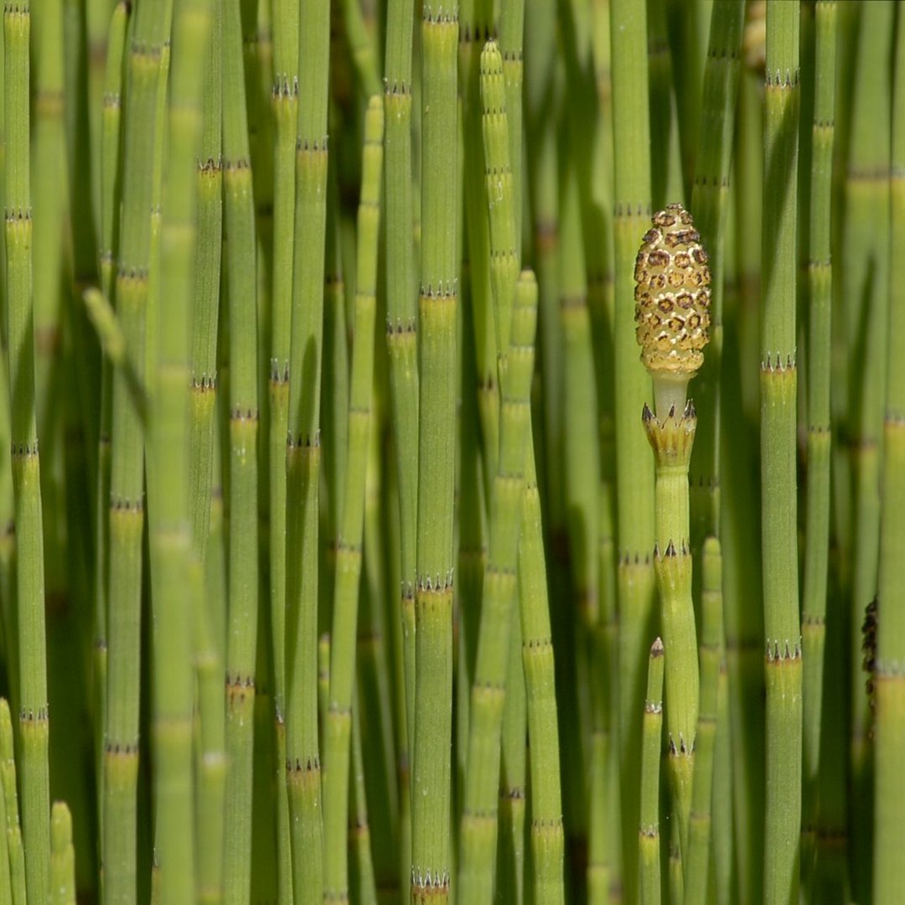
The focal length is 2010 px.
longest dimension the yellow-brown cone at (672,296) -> 20 millimeters.
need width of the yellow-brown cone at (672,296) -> 9 millimeters.
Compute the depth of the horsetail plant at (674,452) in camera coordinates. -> 237 millimeters.
